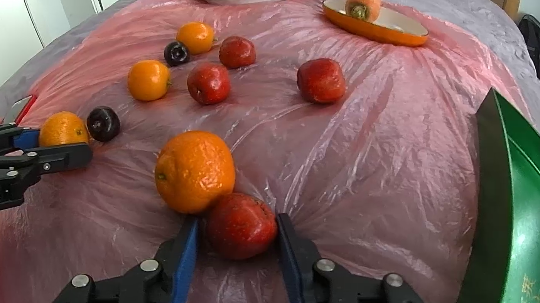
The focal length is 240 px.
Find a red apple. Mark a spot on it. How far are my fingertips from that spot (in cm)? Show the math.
Where the fingertips would meet: at (238, 224), depth ≈ 12.9 cm
Red apple: at (242, 225), depth ≈ 9.4 cm
Forward = object depth - fingertip depth = 9.4 - 12.9 = -3.5 cm
Right of the fingertips ≈ 0.1 cm
Down from the fingertips ≈ -1.0 cm
Distance = √(forward² + right² + down²) = √((-3.5)² + 0.1² + (-1.0)²) = 3.6 cm
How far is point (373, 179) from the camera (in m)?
0.11
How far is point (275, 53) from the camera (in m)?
0.20
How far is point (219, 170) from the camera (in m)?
0.11
